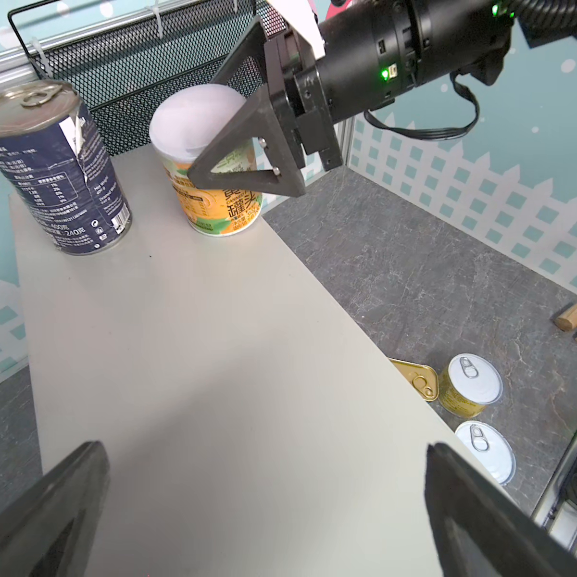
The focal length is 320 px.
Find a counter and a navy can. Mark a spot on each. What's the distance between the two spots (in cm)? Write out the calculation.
Counter: pixel (195, 325), depth ≈ 23.8 cm
Navy can: pixel (51, 169), depth ≈ 22.8 cm
Offset across the image ≈ 14.4 cm
Depth offset = 23.8 - 22.8 = 1.0 cm
Distance = sqrt(offset across the image^2 + depth offset^2) = sqrt(14.4^2 + 1.0^2) = 14.4 cm
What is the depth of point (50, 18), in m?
0.421
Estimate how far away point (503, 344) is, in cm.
58.5
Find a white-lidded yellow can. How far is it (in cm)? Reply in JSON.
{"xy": [220, 209], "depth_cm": 26.4}
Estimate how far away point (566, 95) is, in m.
0.543
